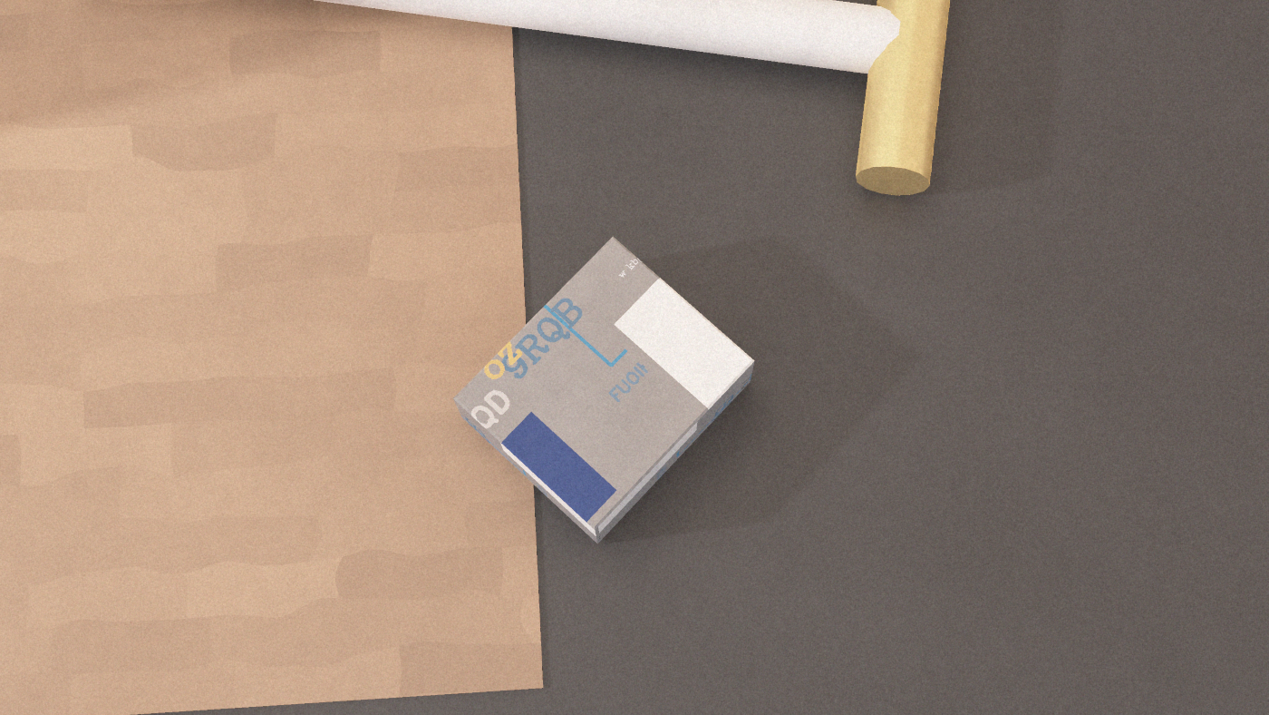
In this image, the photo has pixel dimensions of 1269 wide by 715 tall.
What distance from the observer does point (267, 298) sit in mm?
611

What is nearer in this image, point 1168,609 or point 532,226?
point 1168,609

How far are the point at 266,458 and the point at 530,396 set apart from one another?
0.102 metres

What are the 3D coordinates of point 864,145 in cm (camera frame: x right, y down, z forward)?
(8.3, -7.7, 60.4)

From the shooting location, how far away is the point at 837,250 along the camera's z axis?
61.5cm

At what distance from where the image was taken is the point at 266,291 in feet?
2.007

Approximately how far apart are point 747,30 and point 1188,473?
0.225m

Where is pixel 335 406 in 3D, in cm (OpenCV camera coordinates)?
(-10.8, 1.7, 60.0)

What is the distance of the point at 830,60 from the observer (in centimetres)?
61.7

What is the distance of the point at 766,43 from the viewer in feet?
2.016

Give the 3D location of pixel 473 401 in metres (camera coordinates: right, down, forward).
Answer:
(-0.055, 0.015, 0.569)

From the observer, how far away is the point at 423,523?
1.929 ft

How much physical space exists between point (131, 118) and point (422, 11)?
0.118 m

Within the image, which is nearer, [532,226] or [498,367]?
[498,367]

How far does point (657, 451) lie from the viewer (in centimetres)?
56.3

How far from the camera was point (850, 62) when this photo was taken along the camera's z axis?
2.020 feet

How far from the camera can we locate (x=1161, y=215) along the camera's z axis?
61.7 centimetres

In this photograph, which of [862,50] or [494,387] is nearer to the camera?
[494,387]

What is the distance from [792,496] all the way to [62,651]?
10.24 inches

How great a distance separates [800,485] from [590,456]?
0.080 m

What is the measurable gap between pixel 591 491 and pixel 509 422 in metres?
0.037
